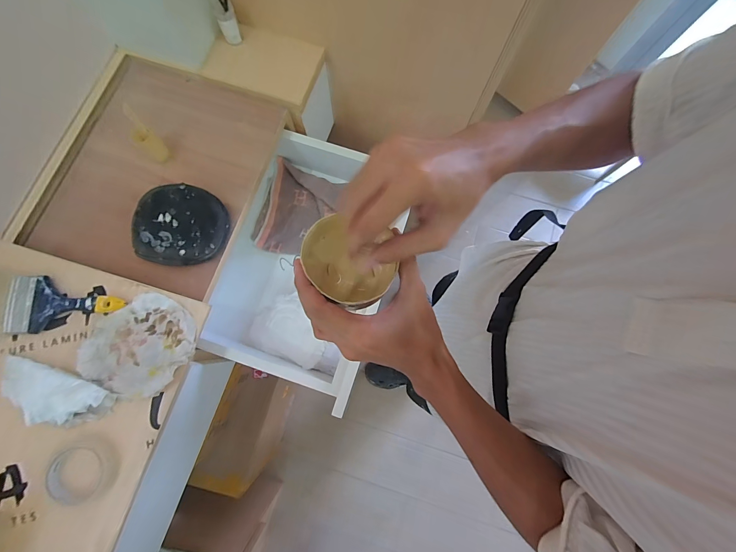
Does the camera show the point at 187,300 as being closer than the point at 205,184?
Yes

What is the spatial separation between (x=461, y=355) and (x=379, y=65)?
651mm

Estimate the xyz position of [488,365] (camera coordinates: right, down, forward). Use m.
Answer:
(0.154, 0.114, 0.401)

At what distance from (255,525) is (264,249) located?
0.823 m

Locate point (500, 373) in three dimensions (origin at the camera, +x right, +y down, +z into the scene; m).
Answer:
(0.161, 0.118, 0.381)

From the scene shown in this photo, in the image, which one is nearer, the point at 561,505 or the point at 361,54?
the point at 561,505

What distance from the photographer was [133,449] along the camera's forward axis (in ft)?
1.612

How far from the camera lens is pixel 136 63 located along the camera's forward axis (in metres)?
0.666

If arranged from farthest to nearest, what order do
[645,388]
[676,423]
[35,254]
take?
[35,254], [645,388], [676,423]

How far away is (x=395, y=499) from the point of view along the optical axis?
122.2 cm

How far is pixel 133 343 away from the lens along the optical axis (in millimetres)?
508

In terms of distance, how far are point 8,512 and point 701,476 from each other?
796 mm

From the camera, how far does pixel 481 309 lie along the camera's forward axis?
439 mm

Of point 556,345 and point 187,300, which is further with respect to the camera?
point 187,300

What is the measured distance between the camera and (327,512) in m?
1.221

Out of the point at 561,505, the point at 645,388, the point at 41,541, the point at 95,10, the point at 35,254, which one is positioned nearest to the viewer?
the point at 645,388

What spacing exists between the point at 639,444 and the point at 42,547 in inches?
29.49

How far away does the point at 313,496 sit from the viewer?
1.228 metres

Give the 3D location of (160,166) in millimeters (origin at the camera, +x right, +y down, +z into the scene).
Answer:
(-420, -222, 633)

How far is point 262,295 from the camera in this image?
2.390 ft

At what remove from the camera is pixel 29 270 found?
0.525 m

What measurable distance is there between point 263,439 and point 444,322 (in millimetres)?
869

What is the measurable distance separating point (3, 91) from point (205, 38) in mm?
492
